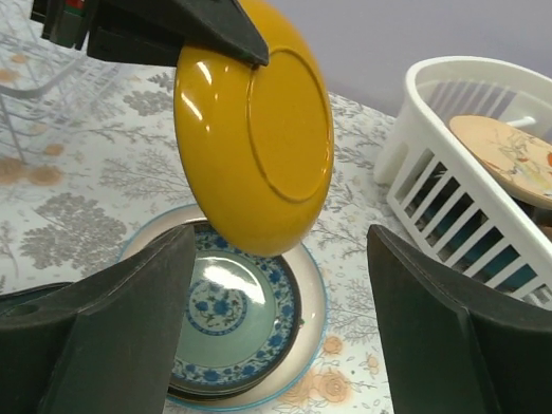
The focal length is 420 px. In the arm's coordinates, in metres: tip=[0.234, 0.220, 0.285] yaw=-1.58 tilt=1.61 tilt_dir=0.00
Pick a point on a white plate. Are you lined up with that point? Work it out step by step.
White plate: pixel (294, 367)
Spot straight below the gripper: (206, 402)
Error right in the picture ≈ 0.076 m
Error up in the picture ≈ 0.040 m
Picture right, in the arm's axes = (cos(yaw), sin(yaw)) = (cos(-1.58), sin(-1.58)) = (-0.009, -1.000)
Picture up, in the arm's axes = (-sin(yaw), cos(yaw)) = (1.000, -0.009)
Move = error right × picture right + error up × picture up = 0.076 × (-0.009, -1.000) + 0.040 × (1.000, -0.009) = (0.039, -0.076) m
Target = tip + move = (0.234, 0.220) + (0.039, -0.076) = (0.273, 0.144) m
Distance to move = √(0.039² + (-0.076)²) = 0.085 m
Lined up (within 0.02 m)? 0.085 ≥ 0.02, so no
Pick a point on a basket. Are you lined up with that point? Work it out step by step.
Basket: pixel (463, 220)
Spot straight below the gripper: (206, 402)
Error right in the picture ≈ 0.239 m
Error up in the picture ≈ 0.178 m
Picture right, in the arm's axes = (cos(yaw), sin(yaw)) = (cos(-1.58), sin(-1.58)) = (-0.009, -1.000)
Picture up, in the arm's axes = (-sin(yaw), cos(yaw)) = (1.000, -0.009)
Move = error right × picture right + error up × picture up = 0.239 × (-0.009, -1.000) + 0.178 × (1.000, -0.009) = (0.176, -0.241) m
Target = tip + move = (0.234, 0.220) + (0.176, -0.241) = (0.410, -0.021) m
Distance to move = √(0.176² + (-0.241)²) = 0.298 m
Lined up (within 0.02 m)? 0.298 ≥ 0.02, so no
